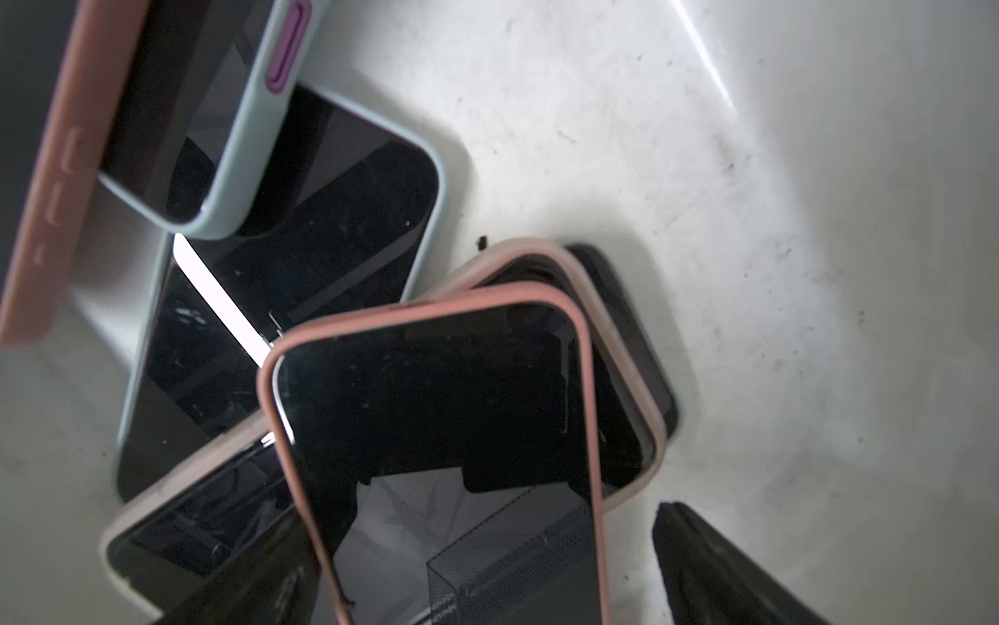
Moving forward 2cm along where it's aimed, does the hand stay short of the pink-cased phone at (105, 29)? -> Yes
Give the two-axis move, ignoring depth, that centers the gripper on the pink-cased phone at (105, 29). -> Left: 9.0cm; up: 10.7cm
